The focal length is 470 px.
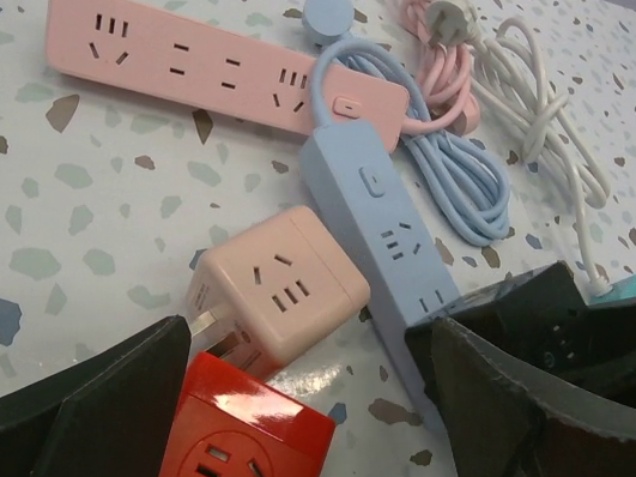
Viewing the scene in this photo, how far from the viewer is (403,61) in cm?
39.2

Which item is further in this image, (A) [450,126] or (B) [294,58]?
(A) [450,126]

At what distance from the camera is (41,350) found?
199 mm

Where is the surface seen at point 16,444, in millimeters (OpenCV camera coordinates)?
(-43, 29, 67)

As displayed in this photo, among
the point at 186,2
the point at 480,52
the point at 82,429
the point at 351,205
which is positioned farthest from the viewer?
the point at 480,52

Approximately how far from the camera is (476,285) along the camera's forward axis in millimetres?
305

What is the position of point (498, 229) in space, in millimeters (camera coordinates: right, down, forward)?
(124, -6, 316)

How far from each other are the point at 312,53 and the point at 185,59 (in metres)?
0.126

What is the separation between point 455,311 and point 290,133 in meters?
0.164

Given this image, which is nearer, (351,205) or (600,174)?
(351,205)

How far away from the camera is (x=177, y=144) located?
272mm

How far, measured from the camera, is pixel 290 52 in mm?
266

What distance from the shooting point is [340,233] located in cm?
25.0

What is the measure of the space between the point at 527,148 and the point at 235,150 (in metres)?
0.239

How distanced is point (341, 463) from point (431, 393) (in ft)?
0.186

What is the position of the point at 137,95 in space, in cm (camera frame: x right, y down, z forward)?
(-10.6, -8.4, 27.8)

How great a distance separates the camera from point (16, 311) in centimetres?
20.3

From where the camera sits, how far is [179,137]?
0.901 feet

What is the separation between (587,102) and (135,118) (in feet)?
1.473

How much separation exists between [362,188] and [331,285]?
69mm

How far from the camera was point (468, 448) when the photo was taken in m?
0.107

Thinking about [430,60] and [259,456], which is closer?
[259,456]

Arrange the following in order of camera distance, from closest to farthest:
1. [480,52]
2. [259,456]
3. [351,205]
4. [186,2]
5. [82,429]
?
1. [82,429]
2. [259,456]
3. [351,205]
4. [186,2]
5. [480,52]
